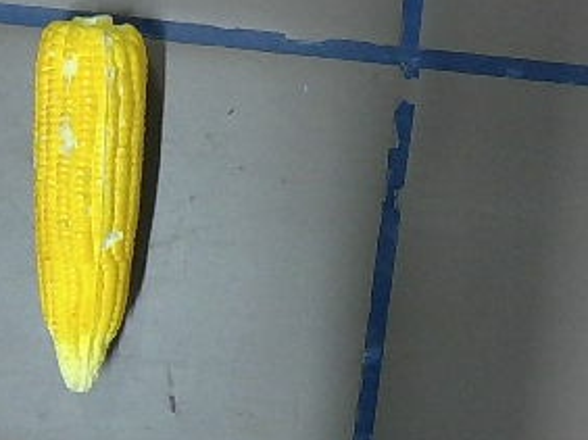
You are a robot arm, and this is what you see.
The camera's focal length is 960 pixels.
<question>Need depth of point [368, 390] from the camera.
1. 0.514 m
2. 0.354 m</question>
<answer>1</answer>
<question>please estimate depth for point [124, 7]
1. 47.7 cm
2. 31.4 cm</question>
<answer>1</answer>
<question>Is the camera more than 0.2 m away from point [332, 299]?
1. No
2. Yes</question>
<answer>2</answer>
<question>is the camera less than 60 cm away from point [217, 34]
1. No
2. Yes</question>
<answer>2</answer>
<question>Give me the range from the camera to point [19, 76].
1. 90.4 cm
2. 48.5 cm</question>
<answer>2</answer>
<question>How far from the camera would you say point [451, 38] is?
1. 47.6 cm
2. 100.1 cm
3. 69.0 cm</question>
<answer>1</answer>
